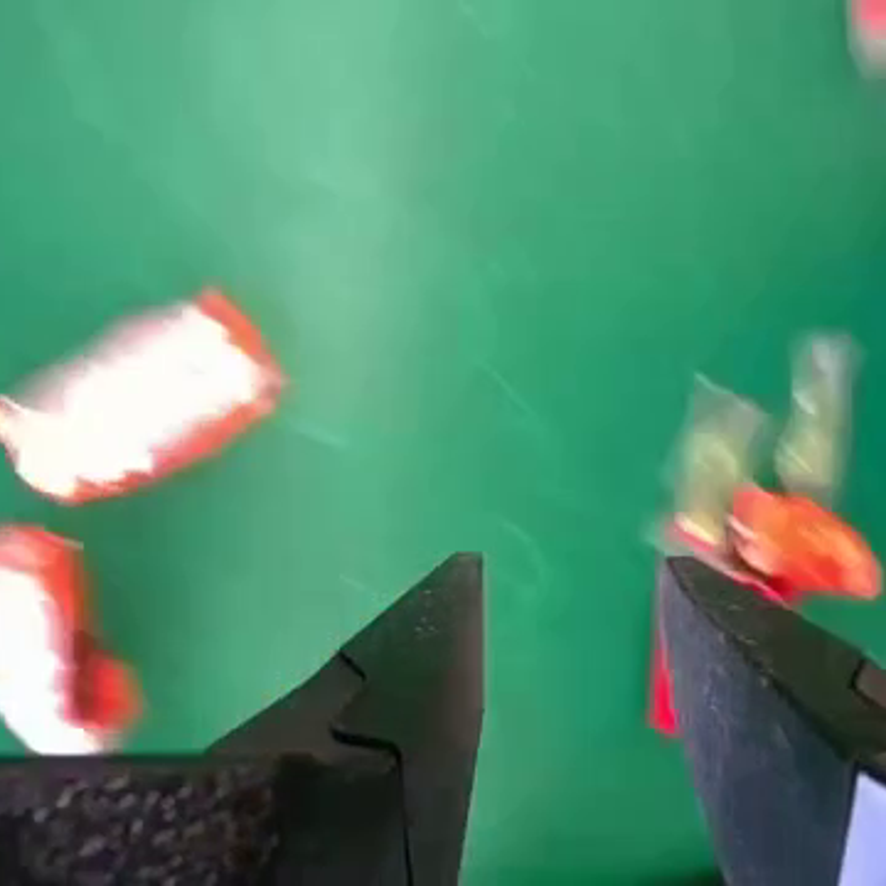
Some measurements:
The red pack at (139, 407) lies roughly 179 mm from the fingertips.
